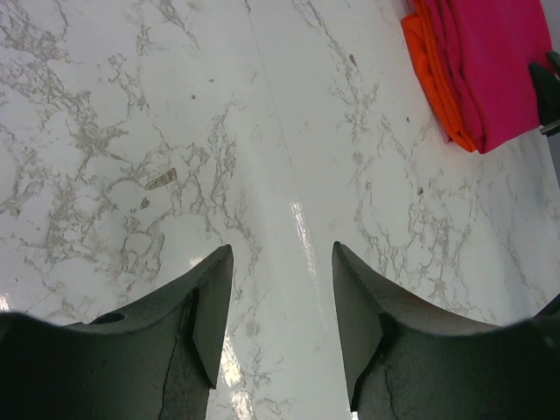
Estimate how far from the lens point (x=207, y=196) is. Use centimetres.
~26.6 centimetres
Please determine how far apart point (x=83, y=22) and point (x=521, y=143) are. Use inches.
~23.2 inches
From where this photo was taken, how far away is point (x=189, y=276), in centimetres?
~10.7 centimetres
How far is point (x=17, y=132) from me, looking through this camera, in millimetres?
~209 millimetres
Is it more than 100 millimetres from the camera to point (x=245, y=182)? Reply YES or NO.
YES
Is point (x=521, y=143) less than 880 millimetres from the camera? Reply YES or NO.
YES
